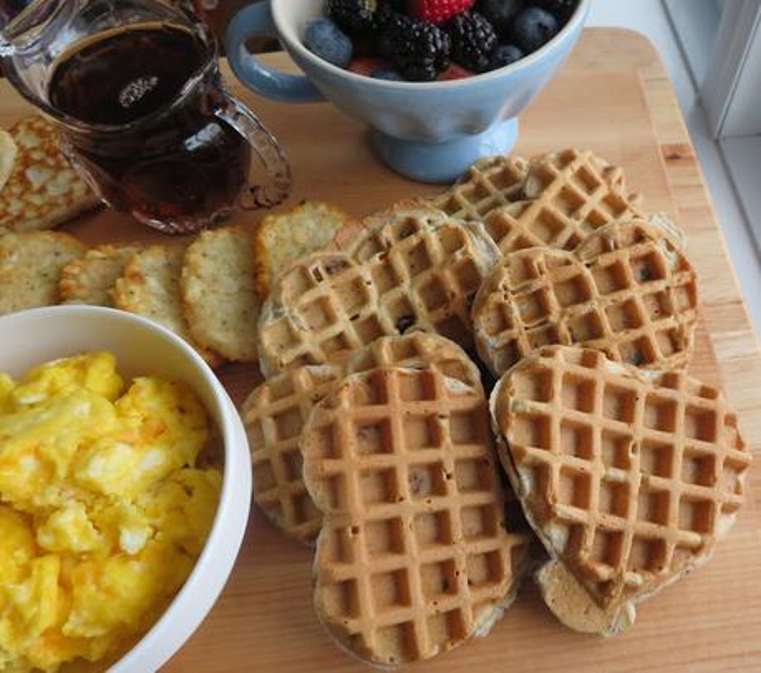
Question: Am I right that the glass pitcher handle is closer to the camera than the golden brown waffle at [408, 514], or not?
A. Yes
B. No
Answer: B

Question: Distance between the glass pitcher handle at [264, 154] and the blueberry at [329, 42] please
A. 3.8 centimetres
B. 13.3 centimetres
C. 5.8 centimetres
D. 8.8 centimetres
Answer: C

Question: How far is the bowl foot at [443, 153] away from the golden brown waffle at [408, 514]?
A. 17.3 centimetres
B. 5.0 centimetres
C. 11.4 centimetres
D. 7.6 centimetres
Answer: A

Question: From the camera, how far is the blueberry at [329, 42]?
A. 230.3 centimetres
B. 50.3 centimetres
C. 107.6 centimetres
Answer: B

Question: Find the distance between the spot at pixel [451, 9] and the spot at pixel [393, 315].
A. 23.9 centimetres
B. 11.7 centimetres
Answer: B

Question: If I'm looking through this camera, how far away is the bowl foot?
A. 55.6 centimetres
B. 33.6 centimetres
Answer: A

